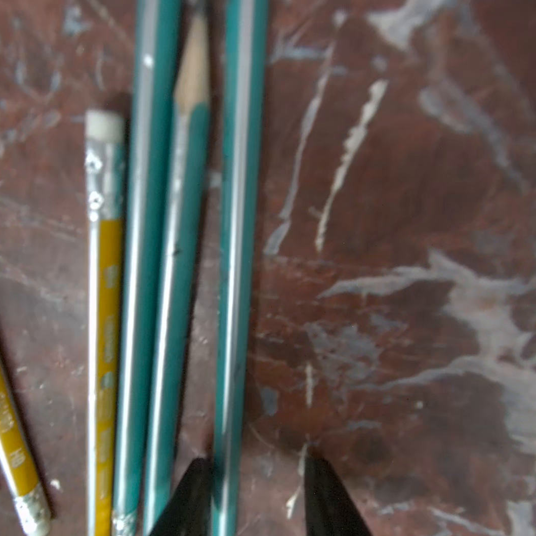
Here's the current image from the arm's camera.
Before approaching the stray teal pencil at column 132, row 417, how far must I move horizontally and vertically to be lined up? Answer in cm. A rough figure will do. Use signs: + is right and up.
-3, 2
fingertips—the yellow pencil at column 17, row 468 distance? Answer in cm. A rough figure will do.
7
Give me the depth of the stray teal pencil at column 132, row 417. Answer in cm. A rough figure will do.
9
